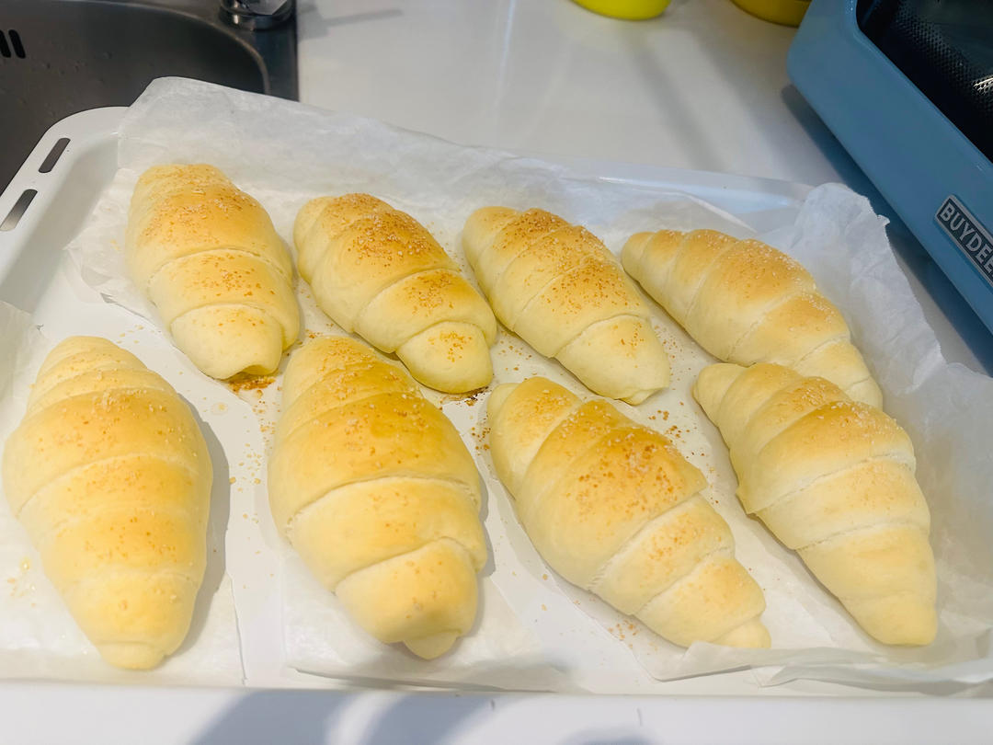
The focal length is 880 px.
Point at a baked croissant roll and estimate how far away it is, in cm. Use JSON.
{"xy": [376, 496], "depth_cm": 30.7}
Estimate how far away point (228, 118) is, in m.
0.426
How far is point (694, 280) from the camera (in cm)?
42.1
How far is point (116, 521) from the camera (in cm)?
29.3
